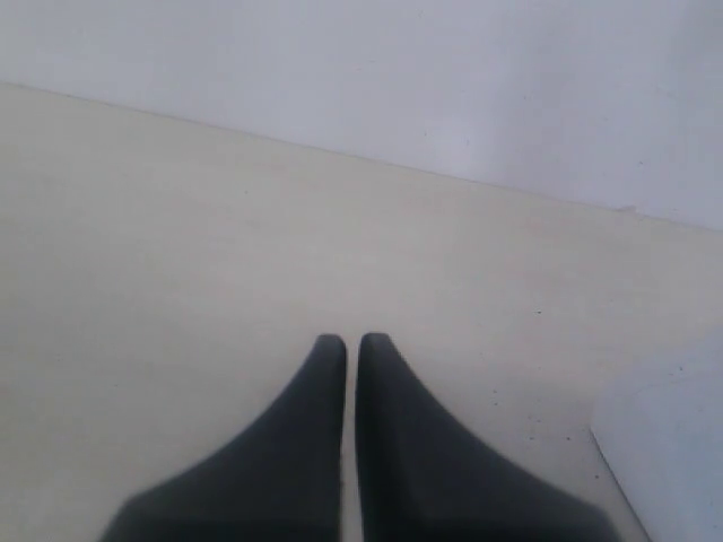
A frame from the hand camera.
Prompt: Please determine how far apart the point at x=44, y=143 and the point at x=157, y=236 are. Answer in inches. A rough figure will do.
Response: 7in

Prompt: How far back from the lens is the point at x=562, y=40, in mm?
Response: 577mm

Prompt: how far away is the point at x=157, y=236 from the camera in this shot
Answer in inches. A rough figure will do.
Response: 17in

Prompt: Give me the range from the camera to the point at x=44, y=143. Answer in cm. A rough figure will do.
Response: 52cm

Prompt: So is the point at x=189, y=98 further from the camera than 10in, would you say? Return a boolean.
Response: true

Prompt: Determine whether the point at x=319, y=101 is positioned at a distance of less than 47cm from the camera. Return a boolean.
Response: false

